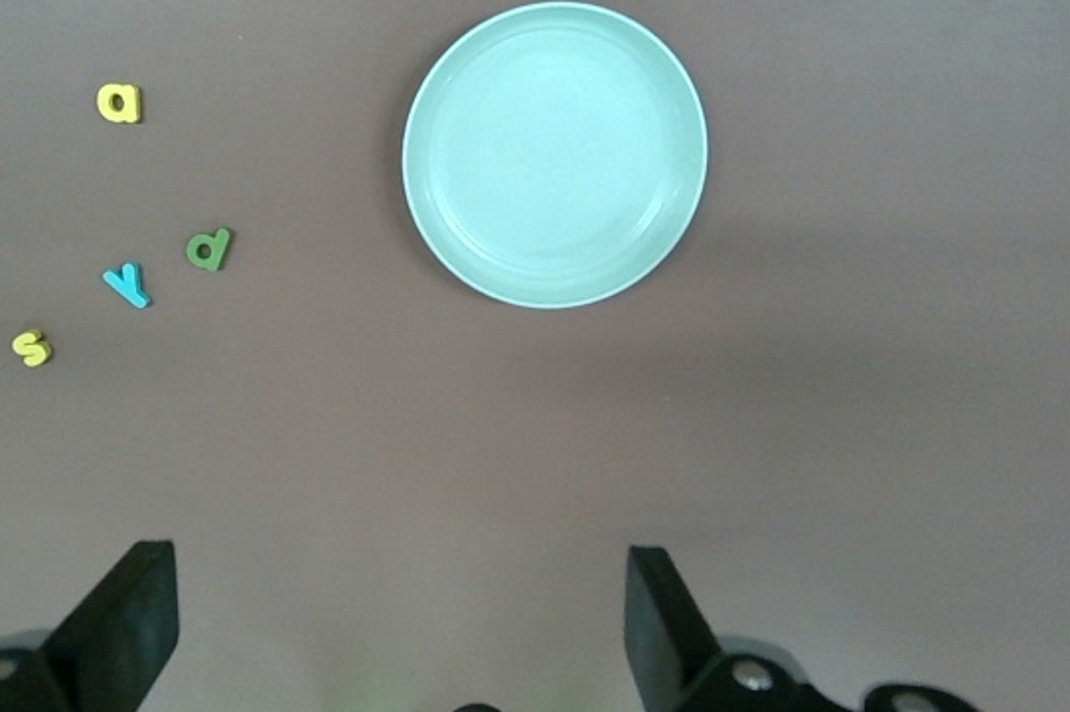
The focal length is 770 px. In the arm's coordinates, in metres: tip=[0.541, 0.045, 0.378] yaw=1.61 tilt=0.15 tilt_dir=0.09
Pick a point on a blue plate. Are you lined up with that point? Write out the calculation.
Blue plate: pixel (557, 142)
Where the gripper would land: (433, 234)
Offset right in the image ≈ 0.083 m
Offset up in the image ≈ 0.059 m
Image right, in the arm's axes = (cos(yaw), sin(yaw)) = (cos(1.61), sin(1.61)) = (-0.039, 0.999)
Image up, in the arm's axes = (-sin(yaw), cos(yaw)) = (-0.999, -0.039)
Move = offset right · image right + offset up · image up = 0.083 · (-0.039, 0.999) + 0.059 · (-0.999, -0.039) = (-0.062, 0.081) m
Target = tip + move = (0.541, 0.045) + (-0.062, 0.081) = (0.479, 0.126) m
Length of the move = √((-0.062)² + 0.081²) = 0.102 m
Lined up (within 0.02 m)? 0.102 ≥ 0.02, so no
